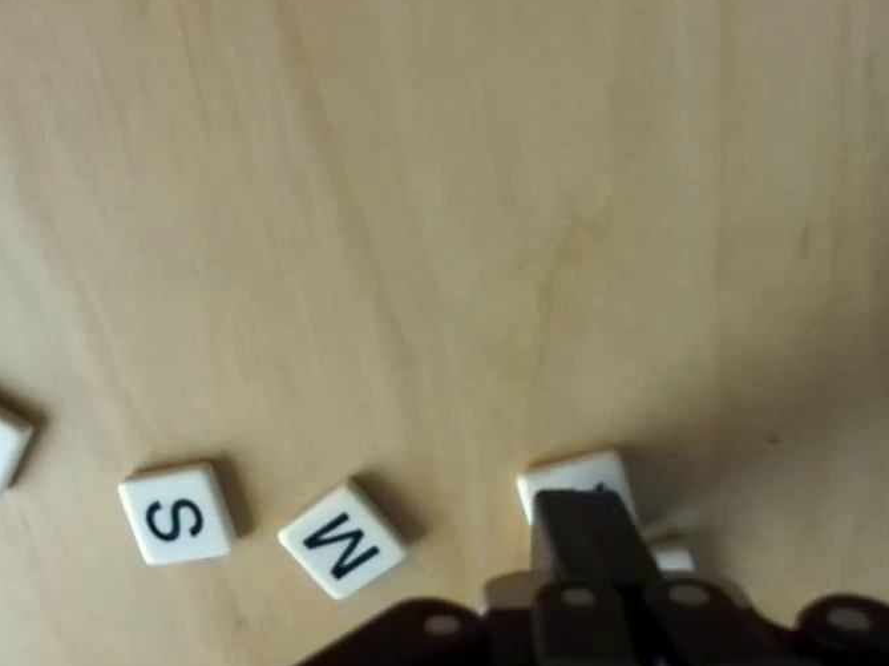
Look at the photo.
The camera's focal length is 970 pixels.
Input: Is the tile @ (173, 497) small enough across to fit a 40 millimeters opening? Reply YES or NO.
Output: YES
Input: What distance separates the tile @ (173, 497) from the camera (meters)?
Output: 0.182 meters
